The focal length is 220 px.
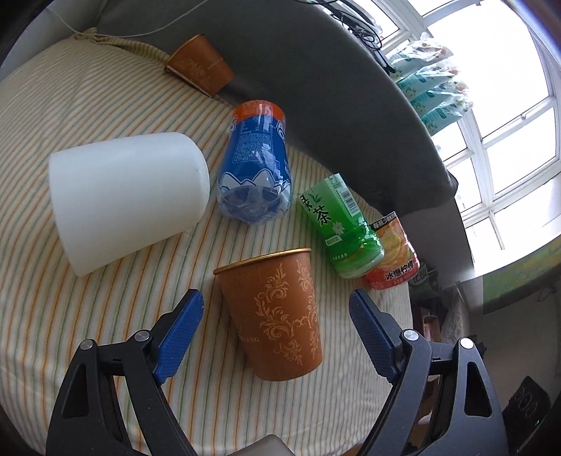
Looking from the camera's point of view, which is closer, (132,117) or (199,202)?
(199,202)

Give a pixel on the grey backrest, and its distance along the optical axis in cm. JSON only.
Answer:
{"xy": [315, 87], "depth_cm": 27.4}

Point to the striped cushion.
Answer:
(52, 105)

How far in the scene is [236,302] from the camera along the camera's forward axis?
0.428ft

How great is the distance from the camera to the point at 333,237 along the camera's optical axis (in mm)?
236

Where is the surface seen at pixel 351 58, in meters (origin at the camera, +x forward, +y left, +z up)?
(0.226, -0.111, 0.257)

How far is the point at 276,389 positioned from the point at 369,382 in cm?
16.1

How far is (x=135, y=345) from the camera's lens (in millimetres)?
62

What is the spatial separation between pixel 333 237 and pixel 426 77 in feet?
1.66

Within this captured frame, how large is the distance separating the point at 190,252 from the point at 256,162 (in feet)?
0.28

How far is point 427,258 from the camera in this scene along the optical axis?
0.65 m

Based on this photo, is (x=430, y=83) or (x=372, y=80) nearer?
(x=372, y=80)

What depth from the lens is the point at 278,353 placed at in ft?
0.40

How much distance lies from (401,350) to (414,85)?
59.0 cm

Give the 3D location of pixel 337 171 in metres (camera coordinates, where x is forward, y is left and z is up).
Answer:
(0.409, -0.121, 0.123)

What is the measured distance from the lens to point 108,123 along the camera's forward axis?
0.14 metres

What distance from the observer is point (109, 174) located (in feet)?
0.25

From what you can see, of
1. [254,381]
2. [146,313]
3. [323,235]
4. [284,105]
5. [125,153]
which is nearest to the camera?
[125,153]

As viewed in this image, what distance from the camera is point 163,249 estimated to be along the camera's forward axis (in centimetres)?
14.7
